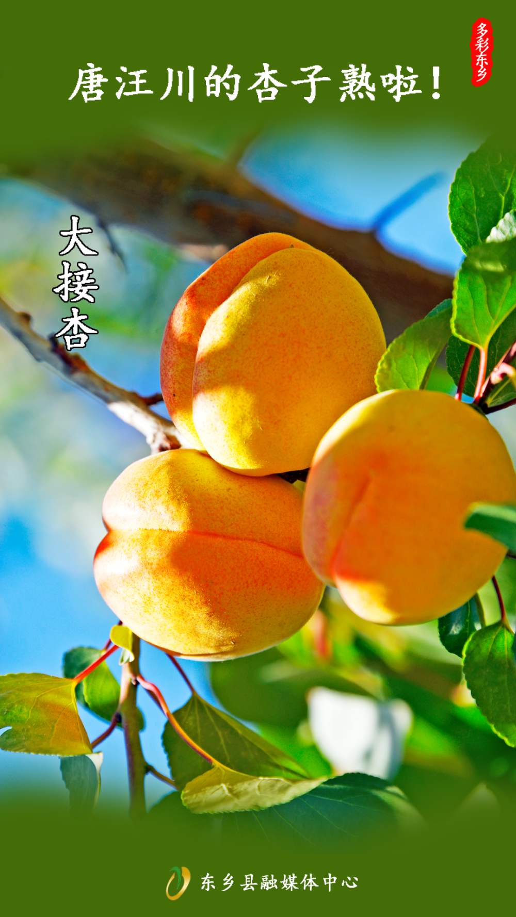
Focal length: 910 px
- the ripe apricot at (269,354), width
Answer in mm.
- 50 millimetres
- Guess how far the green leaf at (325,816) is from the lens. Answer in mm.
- 220 millimetres
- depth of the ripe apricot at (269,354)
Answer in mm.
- 193 millimetres
